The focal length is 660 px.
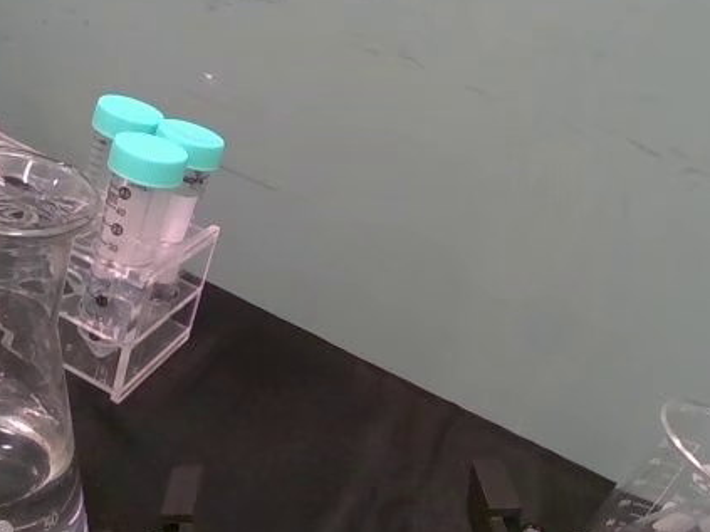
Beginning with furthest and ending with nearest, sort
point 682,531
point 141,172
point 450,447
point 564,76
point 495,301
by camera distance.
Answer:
1. point 495,301
2. point 564,76
3. point 450,447
4. point 682,531
5. point 141,172

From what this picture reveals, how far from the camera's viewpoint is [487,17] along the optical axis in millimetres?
597

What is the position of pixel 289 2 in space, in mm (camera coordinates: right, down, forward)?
(-64, -257, 631)

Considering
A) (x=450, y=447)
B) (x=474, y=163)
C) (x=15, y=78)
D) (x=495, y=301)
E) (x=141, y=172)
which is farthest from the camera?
(x=15, y=78)

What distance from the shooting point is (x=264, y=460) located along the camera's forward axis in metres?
0.33

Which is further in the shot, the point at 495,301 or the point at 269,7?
the point at 495,301

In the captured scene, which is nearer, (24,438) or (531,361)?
(24,438)

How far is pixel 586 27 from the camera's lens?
58.3 centimetres

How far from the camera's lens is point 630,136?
607 millimetres

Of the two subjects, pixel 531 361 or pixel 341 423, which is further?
pixel 531 361

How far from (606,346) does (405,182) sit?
0.26 m

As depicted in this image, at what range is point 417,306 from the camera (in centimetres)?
71.1

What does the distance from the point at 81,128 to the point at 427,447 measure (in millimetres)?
567

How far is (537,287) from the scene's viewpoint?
2.212ft

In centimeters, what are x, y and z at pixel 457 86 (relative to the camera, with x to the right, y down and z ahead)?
(9.5, -16.8, 62.4)

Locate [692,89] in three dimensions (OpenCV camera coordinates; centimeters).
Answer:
(28.5, -15.0, 58.4)

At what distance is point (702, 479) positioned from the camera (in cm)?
28.8

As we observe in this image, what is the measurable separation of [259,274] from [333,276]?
3.43 inches

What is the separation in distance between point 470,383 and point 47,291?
24.34 inches

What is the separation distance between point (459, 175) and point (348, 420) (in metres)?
0.34

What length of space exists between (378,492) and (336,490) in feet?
0.08

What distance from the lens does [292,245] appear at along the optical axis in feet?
2.37

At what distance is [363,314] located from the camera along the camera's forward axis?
72.9 centimetres
